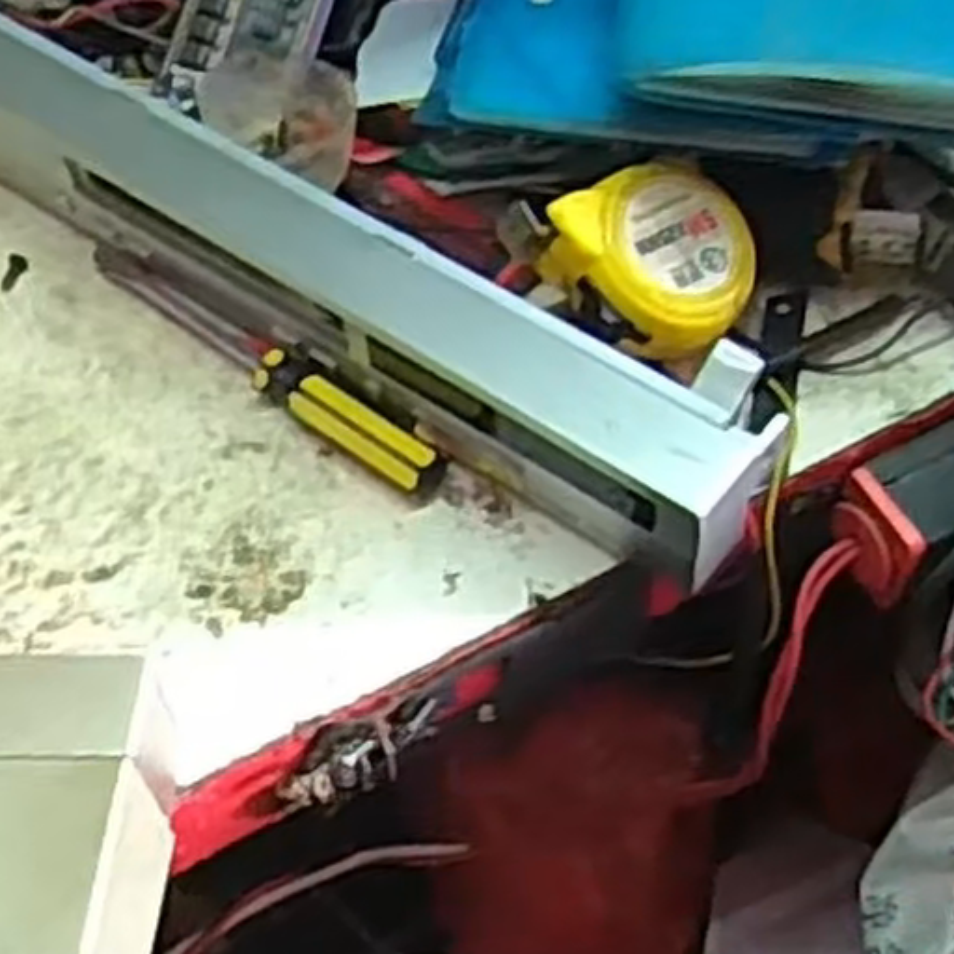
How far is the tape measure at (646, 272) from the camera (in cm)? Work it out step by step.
Edges: (536, 263), (756, 263)
True size parallel to the image plane ≈ 7.8 cm
Size in the image = 756 − 536 = 220 px
Focal length ≈ 1410 px
Distance from the camera = focal length × true size / size in the image = 1410 × 7.8 / 220 = 50.0 cm
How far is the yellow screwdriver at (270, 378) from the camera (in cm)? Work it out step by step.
Edges: (104, 242), (437, 485)
True size parallel to the image plane ≈ 14.6 cm
Size in the image = √((437 − 104)² + (485 − 242)²) = 412 px
Distance from the camera = focal length × true size / size in the image = 1410 × 14.6 / 412 = 50.0 cm
